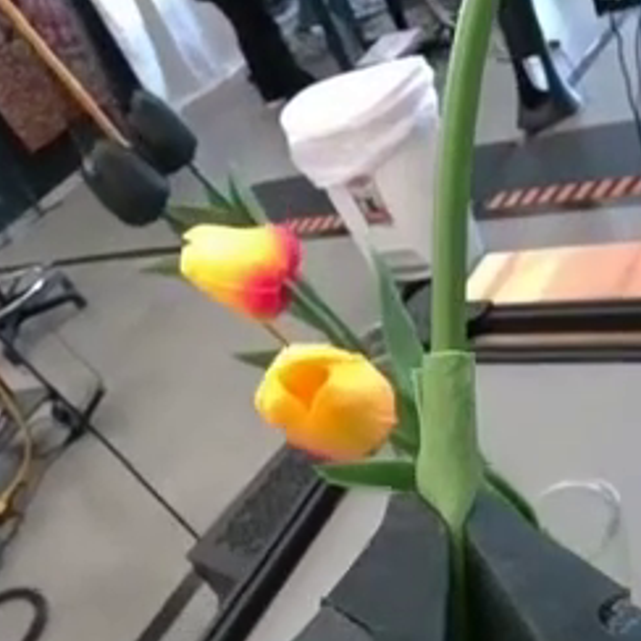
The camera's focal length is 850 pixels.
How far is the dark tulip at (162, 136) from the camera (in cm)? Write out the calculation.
Real size ~ 4.0 cm
Edge pixels: (132, 106), (190, 164)
Size in pixels = sqrt((190 - 132)**2 + (164 - 106)**2) = 82 px
Distance from the camera = focal length * real size / size in pixels = 850 * 4.0 / 82 = 41.5 cm
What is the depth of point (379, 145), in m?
2.285
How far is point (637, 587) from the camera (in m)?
0.475
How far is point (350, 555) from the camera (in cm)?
59.5
